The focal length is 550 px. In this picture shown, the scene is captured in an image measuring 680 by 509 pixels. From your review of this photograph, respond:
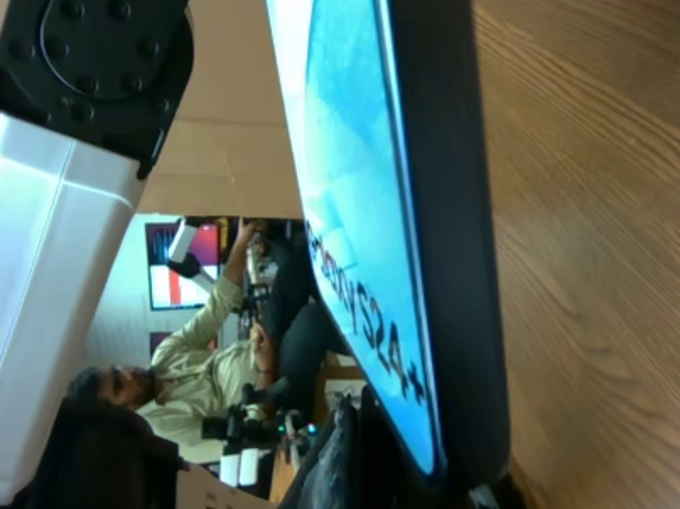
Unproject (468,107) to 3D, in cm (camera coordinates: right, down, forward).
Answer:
(1.0, -1.2, 4.3)

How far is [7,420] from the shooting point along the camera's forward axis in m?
0.248

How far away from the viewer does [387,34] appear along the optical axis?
4.3 centimetres

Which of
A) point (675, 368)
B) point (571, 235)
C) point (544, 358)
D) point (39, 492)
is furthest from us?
point (544, 358)

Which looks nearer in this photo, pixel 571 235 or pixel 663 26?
pixel 663 26

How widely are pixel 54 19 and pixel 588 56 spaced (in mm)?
372

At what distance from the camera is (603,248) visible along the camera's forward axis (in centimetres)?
39.8

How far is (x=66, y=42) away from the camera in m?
0.189

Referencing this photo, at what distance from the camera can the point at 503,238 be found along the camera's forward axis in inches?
21.27

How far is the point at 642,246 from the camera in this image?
1.179ft

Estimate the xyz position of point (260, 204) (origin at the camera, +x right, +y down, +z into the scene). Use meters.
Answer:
(-0.120, -0.078, 0.869)

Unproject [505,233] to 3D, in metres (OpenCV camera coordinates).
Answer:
(0.167, -0.021, 0.536)

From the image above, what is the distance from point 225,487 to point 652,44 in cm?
42.5

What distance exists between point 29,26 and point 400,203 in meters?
0.190

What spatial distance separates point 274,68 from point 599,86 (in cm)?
48.4

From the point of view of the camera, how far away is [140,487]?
0.322 meters

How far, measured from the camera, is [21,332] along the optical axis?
23.2 cm

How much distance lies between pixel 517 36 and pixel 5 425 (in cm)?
49.5

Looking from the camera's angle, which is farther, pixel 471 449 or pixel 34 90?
pixel 34 90

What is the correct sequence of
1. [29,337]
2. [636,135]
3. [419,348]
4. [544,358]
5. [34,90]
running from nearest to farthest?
[419,348]
[34,90]
[29,337]
[636,135]
[544,358]

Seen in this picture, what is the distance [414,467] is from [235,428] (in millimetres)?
1986

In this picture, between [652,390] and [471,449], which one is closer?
[471,449]

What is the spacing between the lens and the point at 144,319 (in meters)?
3.650
